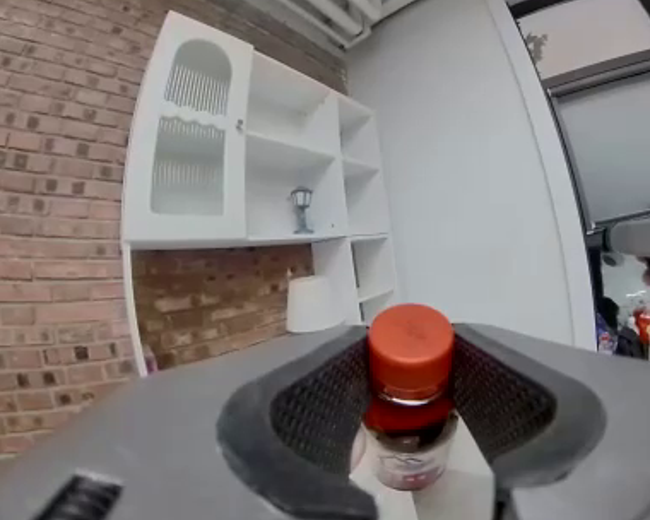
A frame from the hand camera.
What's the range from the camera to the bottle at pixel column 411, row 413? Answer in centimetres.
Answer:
10.4
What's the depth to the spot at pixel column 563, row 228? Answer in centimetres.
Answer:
75.3
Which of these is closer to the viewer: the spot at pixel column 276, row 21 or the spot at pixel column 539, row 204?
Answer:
spot at pixel column 539, row 204
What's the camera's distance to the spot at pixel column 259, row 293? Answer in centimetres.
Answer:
112.0
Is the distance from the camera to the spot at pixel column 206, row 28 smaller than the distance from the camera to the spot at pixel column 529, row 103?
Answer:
Yes
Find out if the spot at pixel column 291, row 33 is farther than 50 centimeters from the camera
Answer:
Yes
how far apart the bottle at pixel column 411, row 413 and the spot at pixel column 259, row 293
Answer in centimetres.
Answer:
106.2
